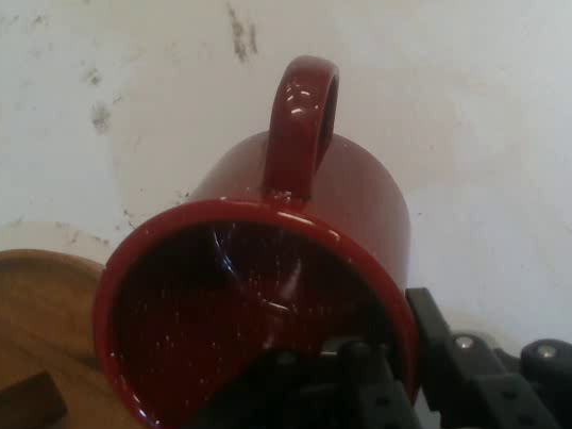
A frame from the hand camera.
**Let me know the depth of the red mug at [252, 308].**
About 233 mm

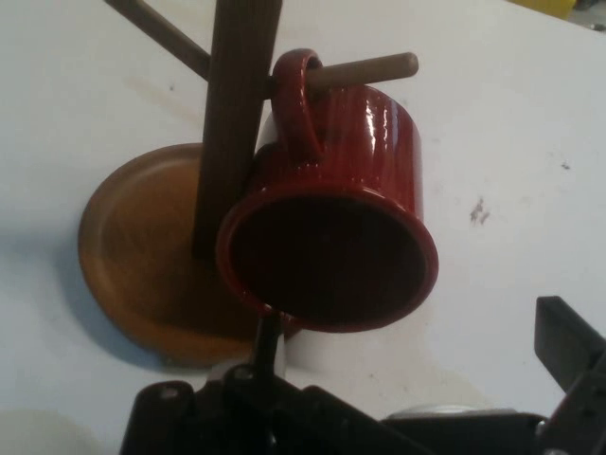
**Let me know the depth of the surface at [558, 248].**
About 414 mm

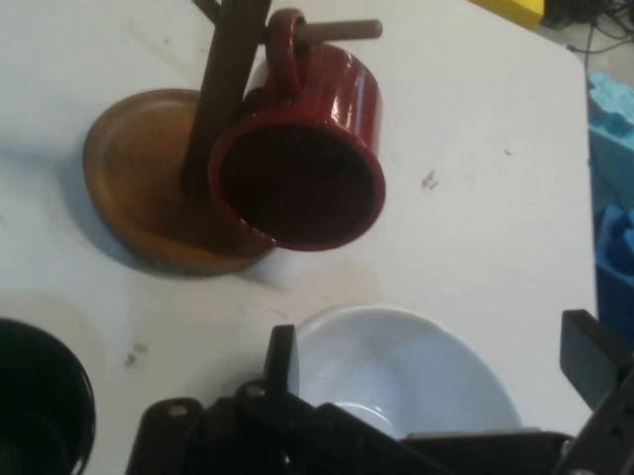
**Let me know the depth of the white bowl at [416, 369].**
About 346 mm

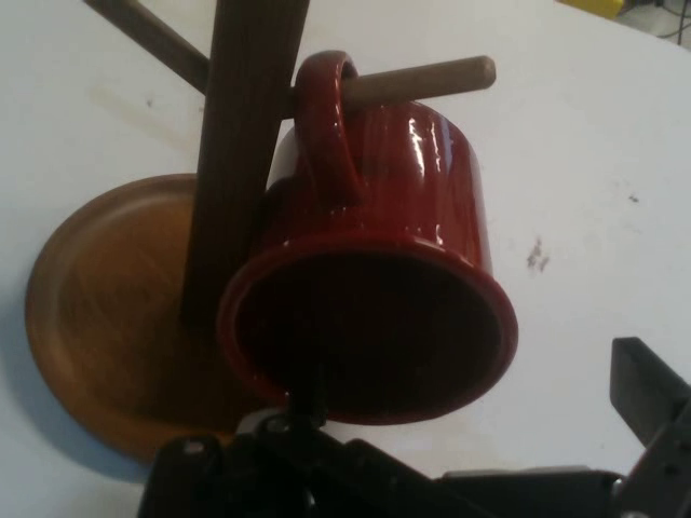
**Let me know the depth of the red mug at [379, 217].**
About 196 mm

